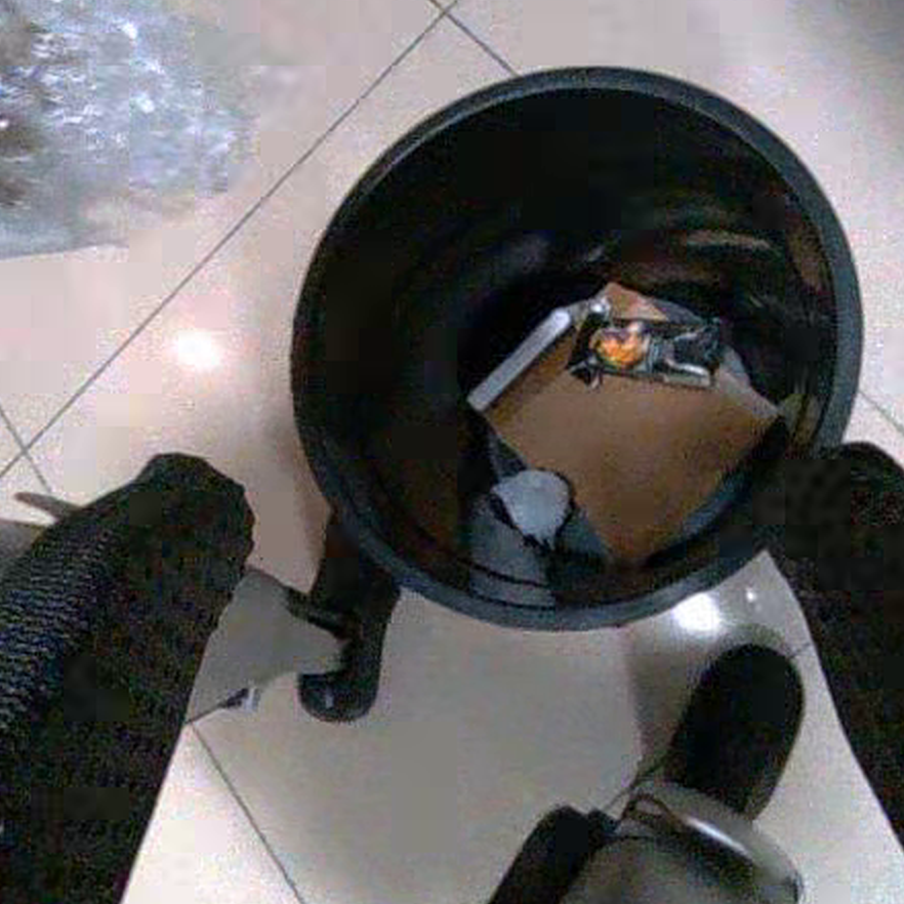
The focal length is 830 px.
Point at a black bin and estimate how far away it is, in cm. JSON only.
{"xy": [505, 210], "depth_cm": 47.6}
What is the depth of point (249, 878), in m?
0.635
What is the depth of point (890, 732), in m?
0.078
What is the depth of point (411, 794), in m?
0.606
